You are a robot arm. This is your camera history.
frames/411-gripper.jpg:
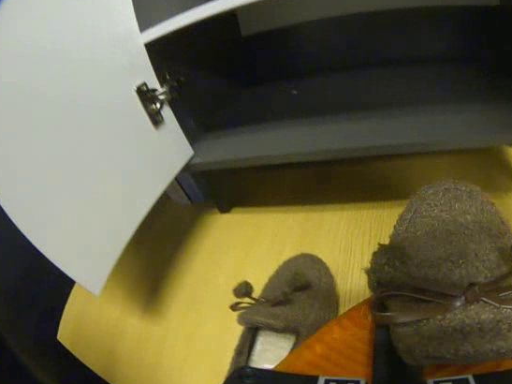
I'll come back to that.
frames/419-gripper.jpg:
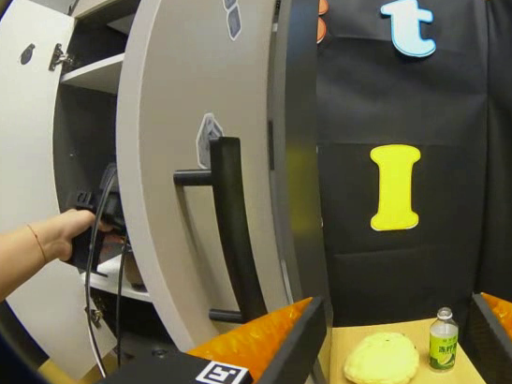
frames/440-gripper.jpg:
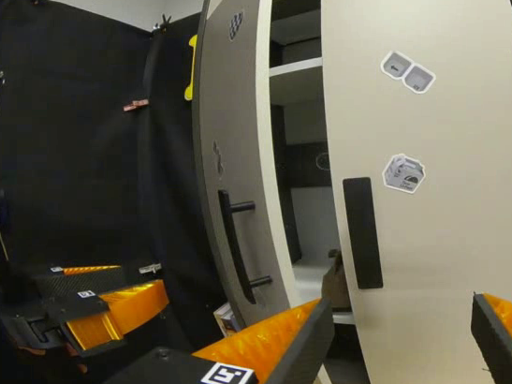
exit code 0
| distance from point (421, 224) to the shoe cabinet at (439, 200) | 4 centimeters |
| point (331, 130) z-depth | 34 centimeters |
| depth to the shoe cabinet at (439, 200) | 30 centimeters |
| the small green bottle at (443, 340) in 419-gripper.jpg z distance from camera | 49 centimeters |
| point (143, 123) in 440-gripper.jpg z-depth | 126 centimeters |
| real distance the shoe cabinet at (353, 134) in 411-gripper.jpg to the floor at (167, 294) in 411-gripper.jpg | 36 centimeters |
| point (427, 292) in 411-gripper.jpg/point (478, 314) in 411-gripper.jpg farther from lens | Point (427, 292) in 411-gripper.jpg |
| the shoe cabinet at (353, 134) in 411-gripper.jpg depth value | 32 centimeters |
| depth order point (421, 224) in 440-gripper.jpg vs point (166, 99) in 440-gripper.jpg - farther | Point (166, 99) in 440-gripper.jpg |
